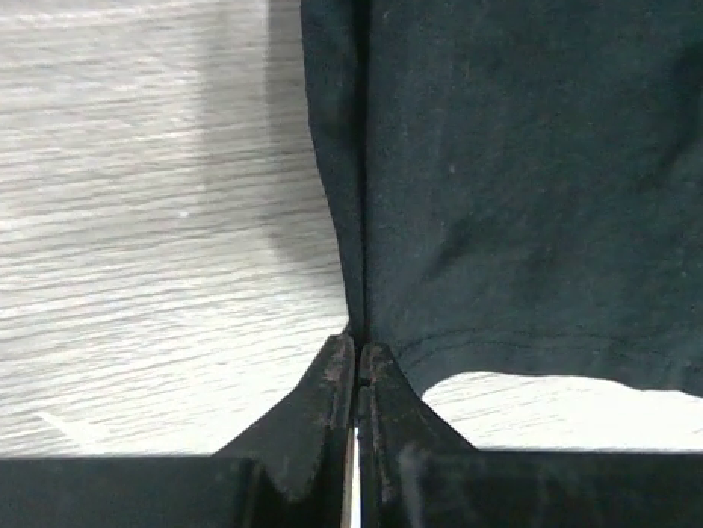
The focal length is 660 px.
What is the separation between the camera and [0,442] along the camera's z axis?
201mm

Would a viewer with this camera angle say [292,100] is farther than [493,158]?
No

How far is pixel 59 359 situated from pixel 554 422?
183mm

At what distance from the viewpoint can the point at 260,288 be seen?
0.670 ft

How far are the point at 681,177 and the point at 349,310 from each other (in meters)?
0.12

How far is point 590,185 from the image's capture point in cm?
22.0

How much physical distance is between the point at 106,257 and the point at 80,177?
0.02 m

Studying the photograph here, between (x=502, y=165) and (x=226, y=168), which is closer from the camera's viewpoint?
(x=226, y=168)

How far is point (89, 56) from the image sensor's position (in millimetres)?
168

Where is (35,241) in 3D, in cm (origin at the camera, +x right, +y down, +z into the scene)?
(-8.7, -0.6, 18.2)

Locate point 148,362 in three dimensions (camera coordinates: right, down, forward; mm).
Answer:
(-63, 31, 204)

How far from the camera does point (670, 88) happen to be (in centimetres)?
21.3

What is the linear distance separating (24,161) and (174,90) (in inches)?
1.71

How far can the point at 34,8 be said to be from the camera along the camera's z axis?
16.1 cm

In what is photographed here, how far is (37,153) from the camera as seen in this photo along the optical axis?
0.17 meters

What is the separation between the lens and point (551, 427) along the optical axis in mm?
259

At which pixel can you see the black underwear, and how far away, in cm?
(570,132), 21.2 cm

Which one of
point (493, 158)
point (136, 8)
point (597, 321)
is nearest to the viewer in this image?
point (136, 8)
